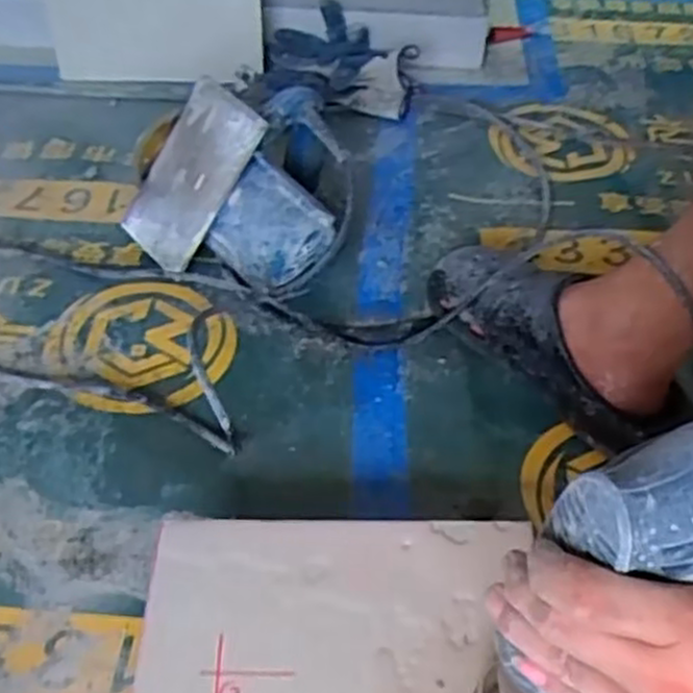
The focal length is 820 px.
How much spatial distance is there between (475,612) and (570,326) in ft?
0.793

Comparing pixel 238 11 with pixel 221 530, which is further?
pixel 238 11

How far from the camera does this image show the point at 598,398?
0.646 m

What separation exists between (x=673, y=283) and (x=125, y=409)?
43.3 cm

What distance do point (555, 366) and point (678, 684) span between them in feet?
1.258

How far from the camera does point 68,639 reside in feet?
1.798

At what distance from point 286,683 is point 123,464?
239mm

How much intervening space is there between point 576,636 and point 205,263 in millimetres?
582

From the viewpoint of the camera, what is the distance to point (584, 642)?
312mm

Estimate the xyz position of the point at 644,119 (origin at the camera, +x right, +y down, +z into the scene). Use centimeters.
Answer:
(36.2, -27.6, 101.3)

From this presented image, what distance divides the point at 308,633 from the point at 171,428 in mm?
233

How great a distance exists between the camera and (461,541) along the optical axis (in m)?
0.554

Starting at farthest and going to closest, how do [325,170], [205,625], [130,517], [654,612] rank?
1. [325,170]
2. [130,517]
3. [205,625]
4. [654,612]

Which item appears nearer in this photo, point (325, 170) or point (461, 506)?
point (461, 506)

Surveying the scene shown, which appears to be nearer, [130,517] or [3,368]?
[130,517]

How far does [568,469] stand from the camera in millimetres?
662

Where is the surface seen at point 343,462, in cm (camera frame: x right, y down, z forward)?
(-0.3, 9.2, 65.2)

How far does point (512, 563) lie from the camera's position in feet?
1.173

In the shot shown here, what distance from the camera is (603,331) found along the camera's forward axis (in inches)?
24.73

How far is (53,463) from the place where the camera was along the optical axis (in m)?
0.645

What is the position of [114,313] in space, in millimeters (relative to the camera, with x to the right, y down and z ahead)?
(-213, -30, 753)

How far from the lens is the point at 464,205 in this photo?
2.878 feet

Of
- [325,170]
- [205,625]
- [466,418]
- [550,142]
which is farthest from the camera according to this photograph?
[550,142]
